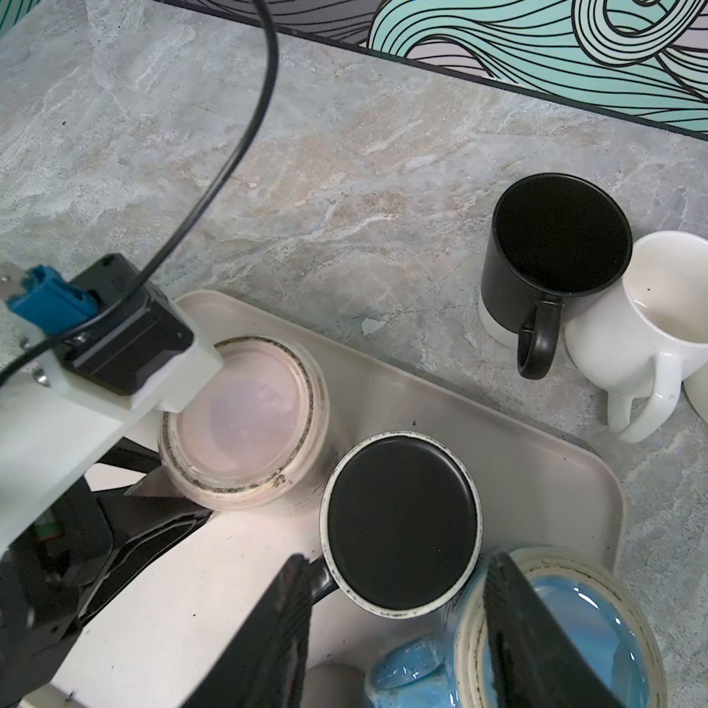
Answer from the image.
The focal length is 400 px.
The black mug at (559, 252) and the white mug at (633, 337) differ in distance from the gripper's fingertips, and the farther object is the black mug.
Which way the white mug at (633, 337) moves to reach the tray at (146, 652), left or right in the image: left.
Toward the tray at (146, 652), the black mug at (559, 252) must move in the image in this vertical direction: down.
